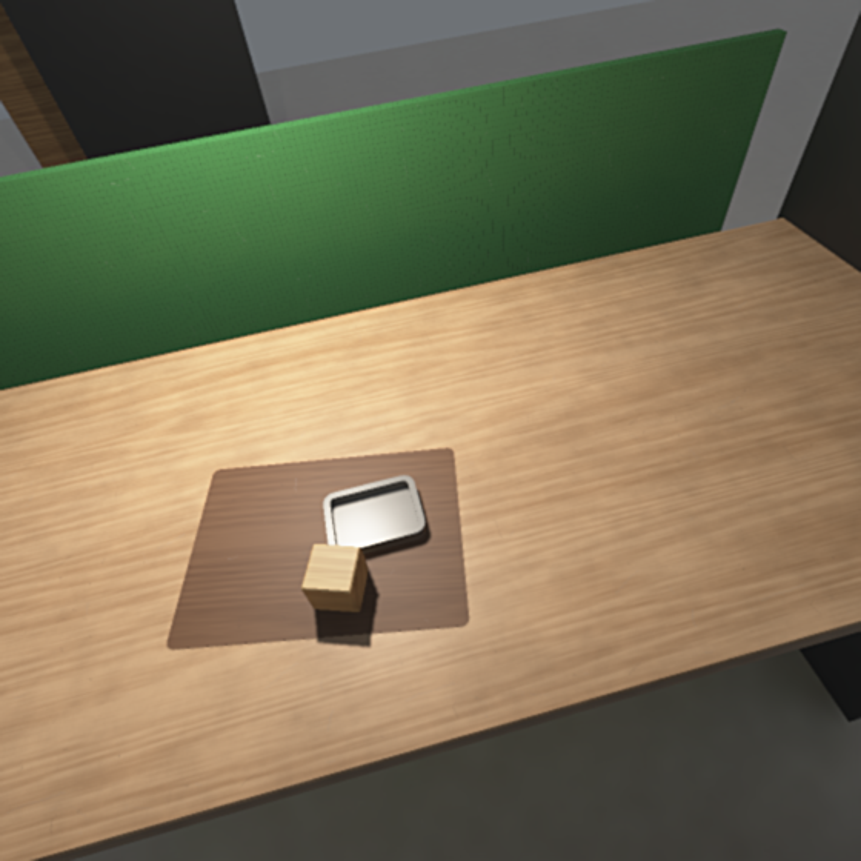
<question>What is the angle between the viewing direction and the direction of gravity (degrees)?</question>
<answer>About 41°</answer>
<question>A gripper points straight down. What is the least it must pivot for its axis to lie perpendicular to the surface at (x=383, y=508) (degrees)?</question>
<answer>About 0°</answer>
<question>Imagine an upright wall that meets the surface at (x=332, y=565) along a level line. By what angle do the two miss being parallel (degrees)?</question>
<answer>About 90°</answer>
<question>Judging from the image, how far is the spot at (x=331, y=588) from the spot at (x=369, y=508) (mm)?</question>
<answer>About 117 millimetres</answer>
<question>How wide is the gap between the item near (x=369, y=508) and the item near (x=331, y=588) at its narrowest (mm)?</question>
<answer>About 8 millimetres</answer>
